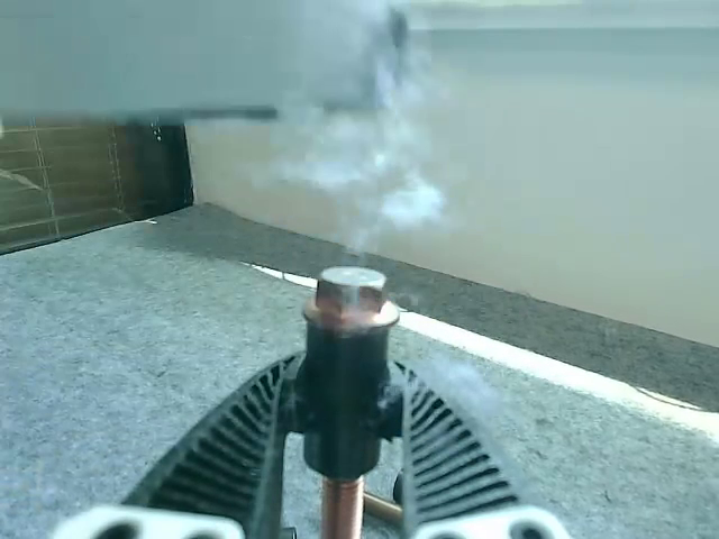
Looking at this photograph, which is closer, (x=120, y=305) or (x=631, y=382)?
(x=631, y=382)

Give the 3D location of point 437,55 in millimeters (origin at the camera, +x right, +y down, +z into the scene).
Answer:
(63, -207, 490)

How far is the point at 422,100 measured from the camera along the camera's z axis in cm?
51.4

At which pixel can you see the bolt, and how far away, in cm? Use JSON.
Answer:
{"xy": [352, 293], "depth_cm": 10.3}

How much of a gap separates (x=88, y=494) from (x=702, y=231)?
465 mm

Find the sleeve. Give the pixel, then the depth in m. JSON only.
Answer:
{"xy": [340, 418], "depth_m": 0.108}

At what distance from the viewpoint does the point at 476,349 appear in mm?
415

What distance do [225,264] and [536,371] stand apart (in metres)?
0.360

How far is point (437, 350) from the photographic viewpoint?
16.33 inches

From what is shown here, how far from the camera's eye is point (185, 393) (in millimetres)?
362

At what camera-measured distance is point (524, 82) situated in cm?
45.1

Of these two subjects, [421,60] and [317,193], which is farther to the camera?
[317,193]

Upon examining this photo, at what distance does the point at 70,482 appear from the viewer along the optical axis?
0.287m

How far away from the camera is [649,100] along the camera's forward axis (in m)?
0.399

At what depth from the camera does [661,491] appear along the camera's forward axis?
28.4 centimetres

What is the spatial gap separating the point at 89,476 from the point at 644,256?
0.442 m

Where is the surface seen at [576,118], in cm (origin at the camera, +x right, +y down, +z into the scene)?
(17.5, -13.0, 43.5)

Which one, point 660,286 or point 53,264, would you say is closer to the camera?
point 660,286

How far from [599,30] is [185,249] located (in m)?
0.491
